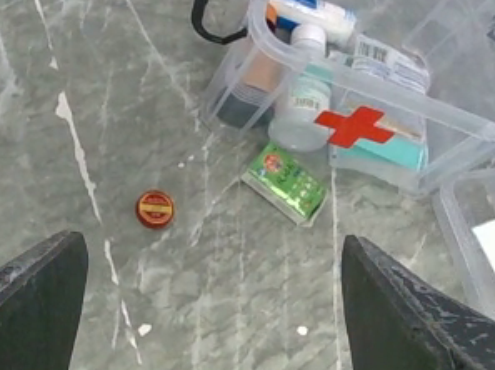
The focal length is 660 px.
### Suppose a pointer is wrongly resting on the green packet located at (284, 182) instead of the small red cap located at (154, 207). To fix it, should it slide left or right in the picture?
Left

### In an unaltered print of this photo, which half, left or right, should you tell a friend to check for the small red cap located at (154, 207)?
Left

